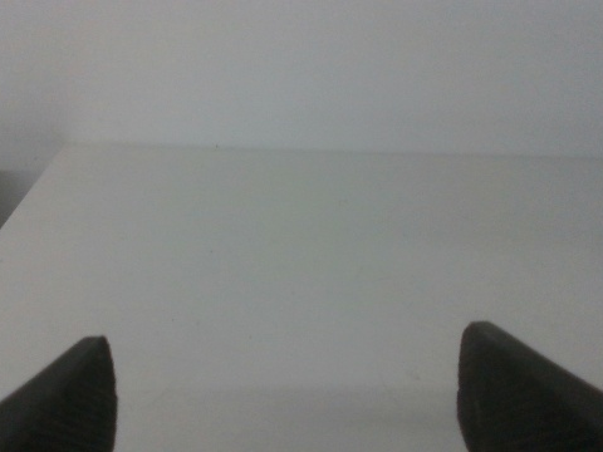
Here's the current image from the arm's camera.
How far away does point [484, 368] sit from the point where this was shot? It's roughly 10.7 cm from the lens.
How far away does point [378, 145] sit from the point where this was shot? It's roughly 64.8 cm from the lens.
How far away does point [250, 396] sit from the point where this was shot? It's roughly 32.7 cm from the lens.
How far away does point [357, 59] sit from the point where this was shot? It's roughly 59.8 cm from the lens.
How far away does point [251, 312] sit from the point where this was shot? It's roughly 39.3 cm from the lens.
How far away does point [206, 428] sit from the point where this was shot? It's roughly 30.6 cm from the lens.
